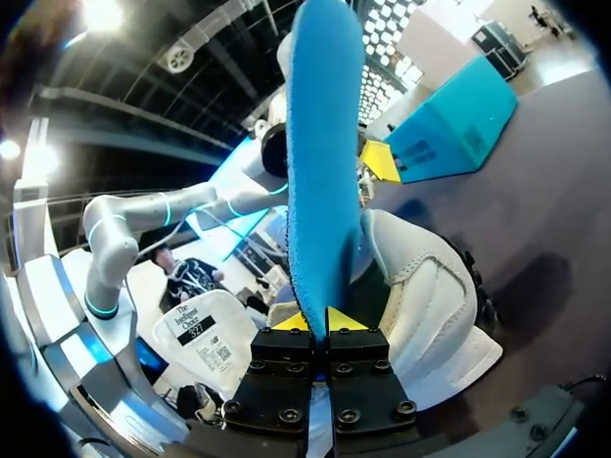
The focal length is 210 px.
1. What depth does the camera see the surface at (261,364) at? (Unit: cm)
roughly 7 cm
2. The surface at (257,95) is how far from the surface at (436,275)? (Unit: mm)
roughly 6569 mm
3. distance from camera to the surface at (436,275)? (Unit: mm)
roughly 88 mm
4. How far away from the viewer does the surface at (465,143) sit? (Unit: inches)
roughly 9 in
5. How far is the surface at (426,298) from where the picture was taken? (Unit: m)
roughly 0.09 m
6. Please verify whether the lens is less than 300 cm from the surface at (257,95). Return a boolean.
false
